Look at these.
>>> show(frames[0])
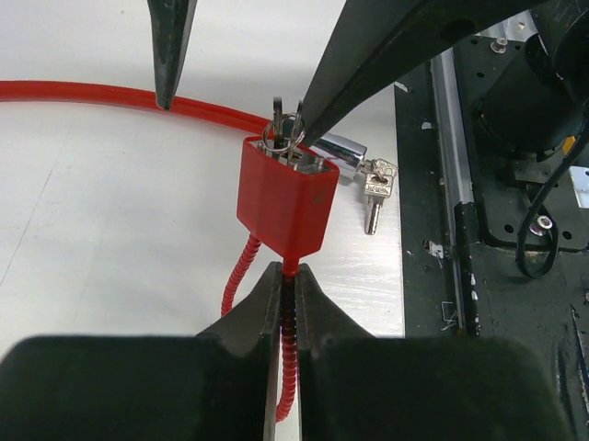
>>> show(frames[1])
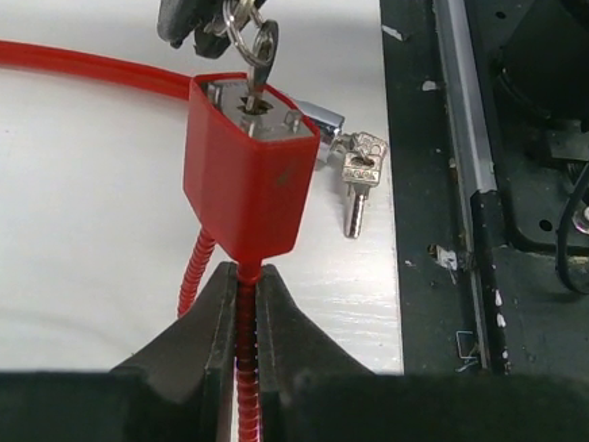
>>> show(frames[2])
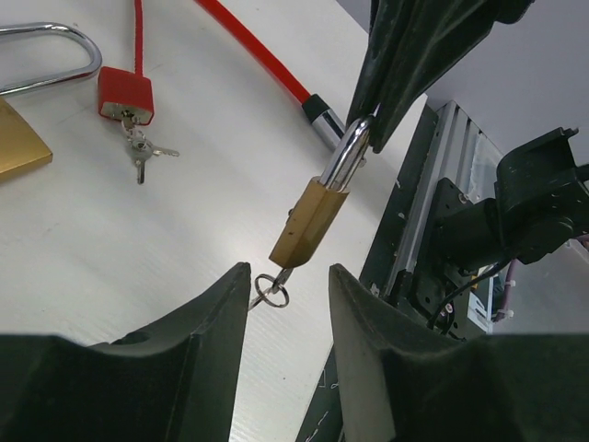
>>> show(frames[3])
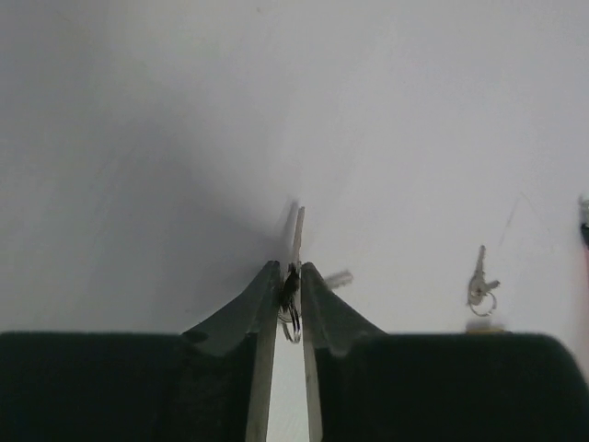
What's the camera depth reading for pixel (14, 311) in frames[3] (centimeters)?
approx. 10.5 cm
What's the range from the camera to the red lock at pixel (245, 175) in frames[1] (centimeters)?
approx. 10.3 cm
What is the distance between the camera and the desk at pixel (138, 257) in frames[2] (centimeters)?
approx. 21.7 cm
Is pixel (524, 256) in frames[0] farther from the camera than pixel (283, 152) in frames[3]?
yes
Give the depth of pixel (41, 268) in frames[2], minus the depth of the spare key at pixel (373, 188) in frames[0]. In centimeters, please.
-4.8 cm
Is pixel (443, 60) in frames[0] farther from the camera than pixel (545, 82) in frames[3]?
yes
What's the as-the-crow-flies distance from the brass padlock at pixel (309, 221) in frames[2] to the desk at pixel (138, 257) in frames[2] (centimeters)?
approx. 14.2 cm
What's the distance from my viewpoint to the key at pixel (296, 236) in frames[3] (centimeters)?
approx. 15.3 cm
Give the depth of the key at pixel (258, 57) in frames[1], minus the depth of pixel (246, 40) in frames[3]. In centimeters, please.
-2.5 cm
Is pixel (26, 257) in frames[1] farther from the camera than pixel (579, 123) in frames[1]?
no
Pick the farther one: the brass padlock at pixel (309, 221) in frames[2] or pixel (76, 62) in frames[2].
pixel (76, 62) in frames[2]
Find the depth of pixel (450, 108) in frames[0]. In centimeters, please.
approx. 28.9 cm
